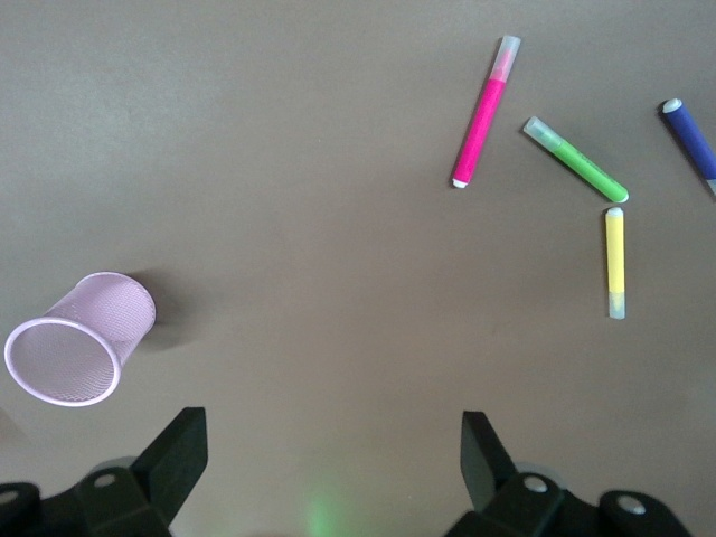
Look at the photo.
[request] What's the distance to the pink marker @ <483, 112> from the camera position (centimetres)? Digits only.
[reply] 38.6
[request] Determine whether the cup @ <78, 341> is positioned at a distance of less than 20 cm from the camera. Reply YES or NO.
[reply] NO
[request] So how far away from us is pixel <176, 349> in this picture (centimetres)? Digits only.
[reply] 47.4
